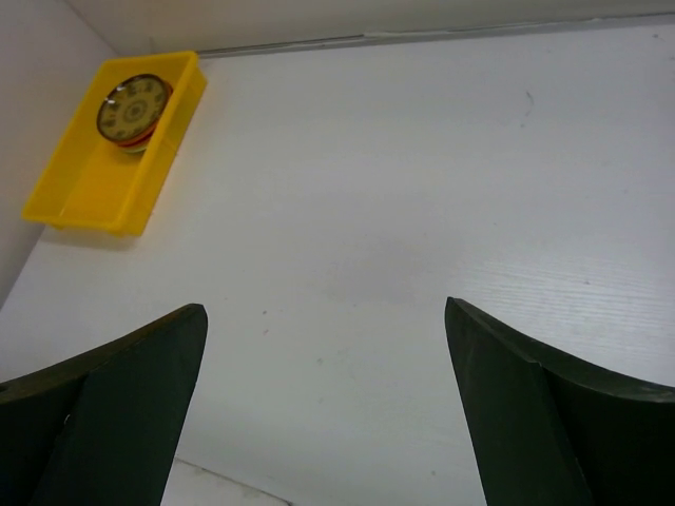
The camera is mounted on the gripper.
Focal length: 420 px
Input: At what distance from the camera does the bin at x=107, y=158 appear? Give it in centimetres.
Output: 81.0 cm.
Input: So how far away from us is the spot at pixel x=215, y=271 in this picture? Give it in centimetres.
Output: 62.4 cm.
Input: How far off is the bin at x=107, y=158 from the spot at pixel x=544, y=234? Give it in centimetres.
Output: 78.6 cm.
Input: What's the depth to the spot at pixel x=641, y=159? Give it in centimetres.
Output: 49.5 cm.
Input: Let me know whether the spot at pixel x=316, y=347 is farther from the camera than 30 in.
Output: No.
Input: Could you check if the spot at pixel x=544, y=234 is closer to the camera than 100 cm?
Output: Yes.
